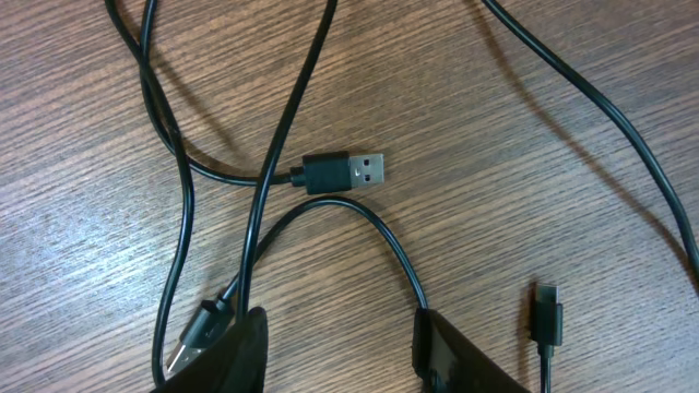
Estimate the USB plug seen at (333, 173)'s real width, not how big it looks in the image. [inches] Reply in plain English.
I'd estimate 0.6in.

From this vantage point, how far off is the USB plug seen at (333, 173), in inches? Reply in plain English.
The USB plug seen at (333, 173) sits about 5.1in away.

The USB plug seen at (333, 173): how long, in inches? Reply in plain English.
That's around 1.3in.

